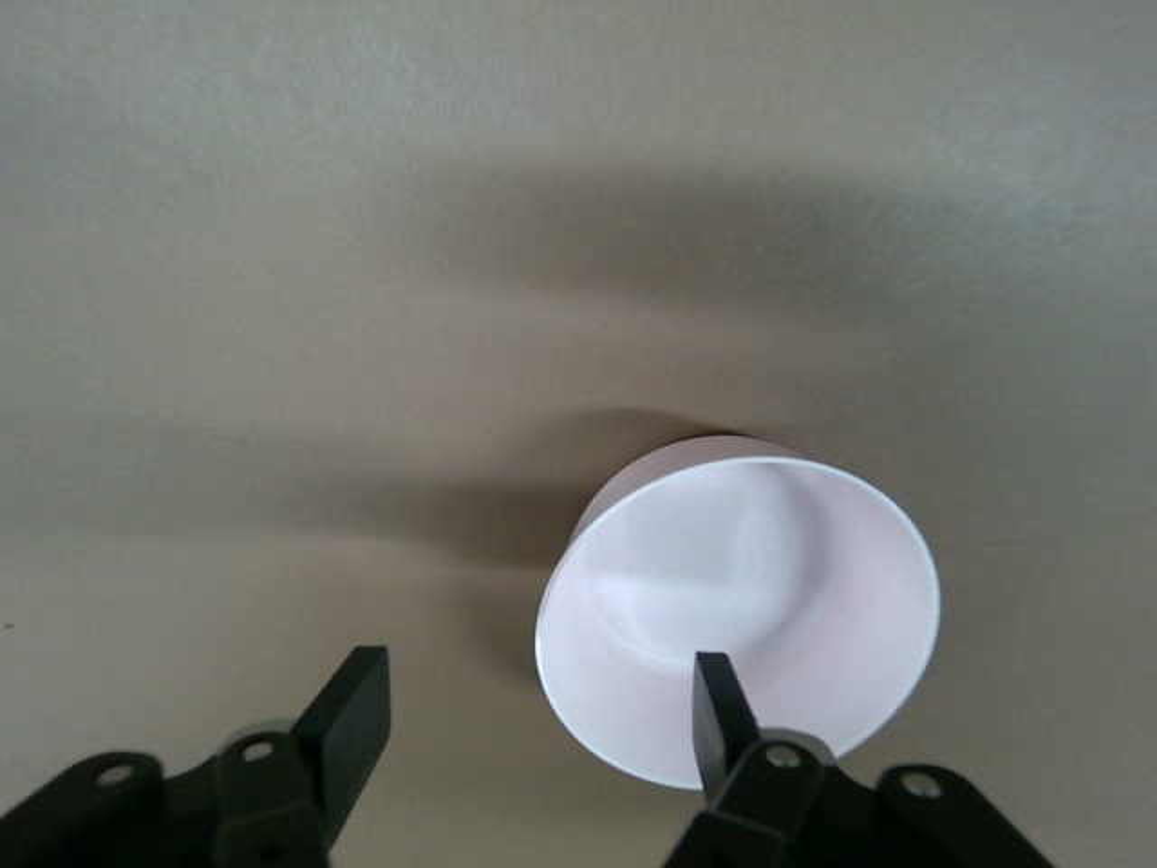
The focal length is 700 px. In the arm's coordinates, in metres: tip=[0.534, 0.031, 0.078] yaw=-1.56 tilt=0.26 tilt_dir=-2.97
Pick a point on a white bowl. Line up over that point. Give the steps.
White bowl: at (749, 550)
Spot straight below the gripper: (543, 532)
Offset right in the image ~ 0.073 m
Offset up in the image ~ -0.008 m
Image right, in the arm's axes = (cos(yaw), sin(yaw)) = (cos(-1.56), sin(-1.56)) = (0.011, -1.000)
Image up, in the arm's axes = (-sin(yaw), cos(yaw)) = (1.000, 0.011)
Move = offset right * image right + offset up * image up = 0.073 * (0.011, -1.000) + (-0.008) * (1.000, 0.011) = (-0.007, -0.073) m
Goal = tip + move = (0.534, 0.031) + (-0.007, -0.073) = (0.527, -0.042) m
Distance to move = sqrt((-0.007)**2 + (-0.073)**2) = 0.073 m
Already lined up (within 0.02 m)? 0.073 >= 0.02, so no
